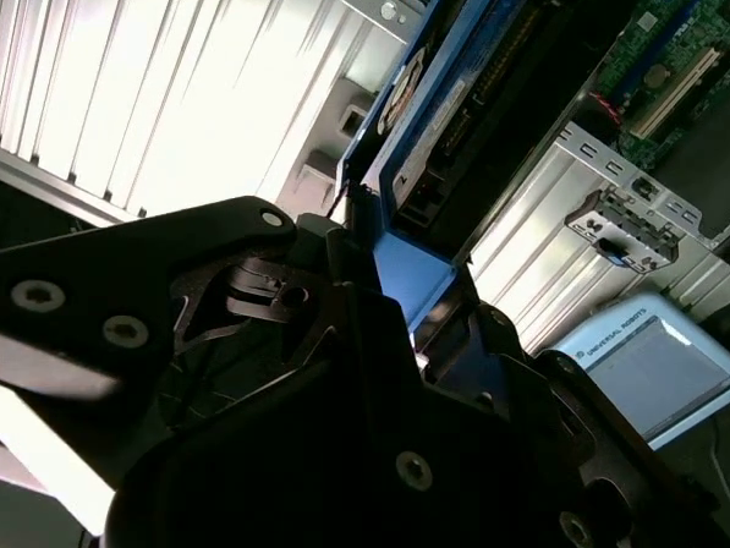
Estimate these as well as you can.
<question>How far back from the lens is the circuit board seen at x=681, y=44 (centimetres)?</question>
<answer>Seen from the camera, the circuit board seen at x=681, y=44 lies at a depth of 41.4 cm.</answer>
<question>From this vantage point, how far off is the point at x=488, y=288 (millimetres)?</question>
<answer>In camera coordinates, the point at x=488, y=288 has a depth of 562 mm.</answer>
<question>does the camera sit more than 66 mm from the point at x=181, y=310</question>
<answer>yep</answer>
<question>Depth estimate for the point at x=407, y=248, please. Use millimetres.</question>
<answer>In camera coordinates, the point at x=407, y=248 has a depth of 125 mm.</answer>
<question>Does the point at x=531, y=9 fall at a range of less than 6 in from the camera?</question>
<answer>yep</answer>
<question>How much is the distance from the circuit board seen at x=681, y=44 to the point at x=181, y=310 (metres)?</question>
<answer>The distance of the circuit board seen at x=681, y=44 from the point at x=181, y=310 is about 0.490 m.</answer>
